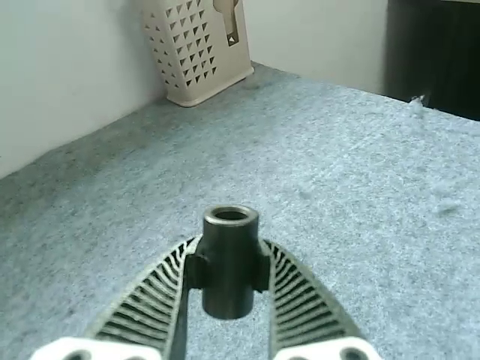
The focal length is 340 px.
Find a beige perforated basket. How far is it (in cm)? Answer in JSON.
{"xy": [198, 45], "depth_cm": 46.8}
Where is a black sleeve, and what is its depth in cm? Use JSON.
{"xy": [229, 226], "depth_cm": 10.3}
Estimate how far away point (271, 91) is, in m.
0.51
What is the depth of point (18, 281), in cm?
29.5
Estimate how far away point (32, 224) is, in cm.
35.0
